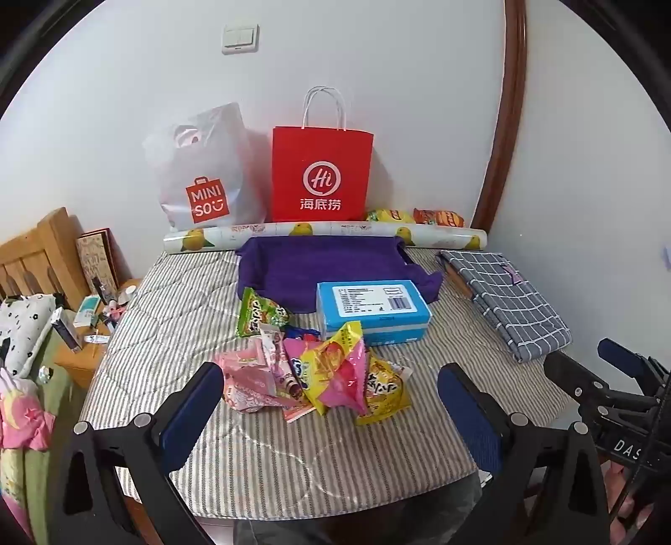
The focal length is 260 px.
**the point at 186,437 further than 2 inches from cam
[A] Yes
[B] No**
A

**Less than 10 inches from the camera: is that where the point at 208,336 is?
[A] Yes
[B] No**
B

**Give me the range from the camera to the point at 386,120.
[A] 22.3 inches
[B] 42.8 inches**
A

